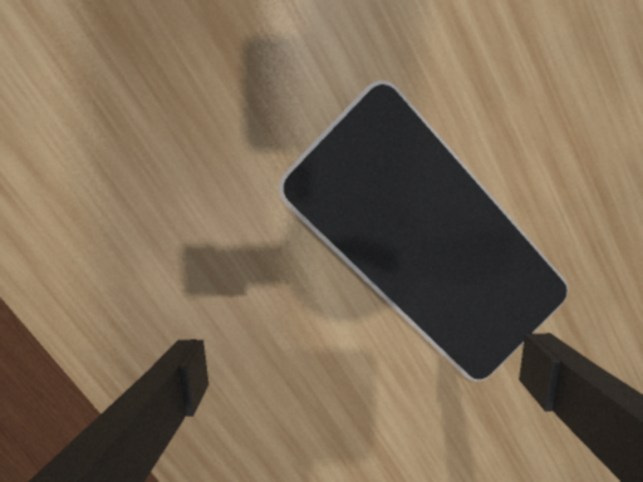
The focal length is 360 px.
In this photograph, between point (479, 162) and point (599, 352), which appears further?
point (599, 352)

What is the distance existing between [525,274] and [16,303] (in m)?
0.251

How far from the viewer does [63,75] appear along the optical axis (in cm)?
15.6

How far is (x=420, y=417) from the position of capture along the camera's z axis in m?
0.205

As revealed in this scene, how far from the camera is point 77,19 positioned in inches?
6.05

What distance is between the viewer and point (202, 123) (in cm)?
16.6

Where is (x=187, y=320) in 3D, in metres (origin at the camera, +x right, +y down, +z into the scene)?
(-0.067, 0.040, 0.180)

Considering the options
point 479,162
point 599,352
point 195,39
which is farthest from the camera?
point 599,352

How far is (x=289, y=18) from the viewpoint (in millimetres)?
164

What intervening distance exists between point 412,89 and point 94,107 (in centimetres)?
14.6

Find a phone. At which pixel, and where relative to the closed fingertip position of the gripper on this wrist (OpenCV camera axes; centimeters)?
[423,231], offset (3.8, -4.2, 6.4)

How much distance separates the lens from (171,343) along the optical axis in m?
0.180

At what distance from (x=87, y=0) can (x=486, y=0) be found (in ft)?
0.592

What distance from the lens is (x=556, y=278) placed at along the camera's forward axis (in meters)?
0.192

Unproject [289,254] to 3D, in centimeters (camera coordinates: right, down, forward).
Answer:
(-1.6, 0.7, 18.1)

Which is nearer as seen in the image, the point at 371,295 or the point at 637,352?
the point at 371,295

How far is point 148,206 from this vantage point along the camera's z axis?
0.554ft

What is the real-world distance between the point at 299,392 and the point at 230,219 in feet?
0.325
